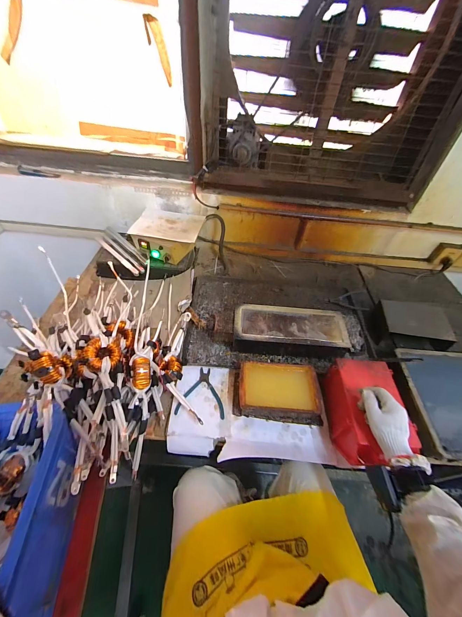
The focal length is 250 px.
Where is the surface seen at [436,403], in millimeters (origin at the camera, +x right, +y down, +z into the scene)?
(965, 448, 1123)

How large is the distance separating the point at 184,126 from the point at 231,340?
800 millimetres

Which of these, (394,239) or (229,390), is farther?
(394,239)

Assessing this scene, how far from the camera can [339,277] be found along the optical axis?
43.76 inches

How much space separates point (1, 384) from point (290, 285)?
97.8 centimetres

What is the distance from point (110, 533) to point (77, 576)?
475mm

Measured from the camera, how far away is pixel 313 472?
1.887 ft

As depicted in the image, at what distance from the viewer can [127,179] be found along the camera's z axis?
1.005 meters

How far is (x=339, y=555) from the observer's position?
0.464 meters

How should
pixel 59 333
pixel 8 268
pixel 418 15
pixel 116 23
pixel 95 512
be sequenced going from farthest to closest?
1. pixel 8 268
2. pixel 418 15
3. pixel 116 23
4. pixel 59 333
5. pixel 95 512

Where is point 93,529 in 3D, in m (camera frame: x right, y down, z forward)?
(-0.298, 0.481, 0.526)

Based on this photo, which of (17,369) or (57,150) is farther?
(57,150)

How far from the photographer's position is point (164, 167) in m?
1.027

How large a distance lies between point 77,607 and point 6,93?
4.871 ft

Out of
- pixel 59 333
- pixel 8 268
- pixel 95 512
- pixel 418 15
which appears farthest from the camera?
pixel 8 268

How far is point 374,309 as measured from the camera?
91.7 centimetres

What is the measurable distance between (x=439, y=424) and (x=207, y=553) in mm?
1205

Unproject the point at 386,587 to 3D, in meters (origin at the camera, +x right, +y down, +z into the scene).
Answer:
(0.665, 1.191, 1.002)

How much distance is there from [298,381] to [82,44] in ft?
3.933

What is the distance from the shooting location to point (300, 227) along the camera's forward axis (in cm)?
108.4

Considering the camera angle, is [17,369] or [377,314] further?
[377,314]

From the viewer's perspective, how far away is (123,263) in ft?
3.061

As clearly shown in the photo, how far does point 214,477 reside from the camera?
23.94 inches
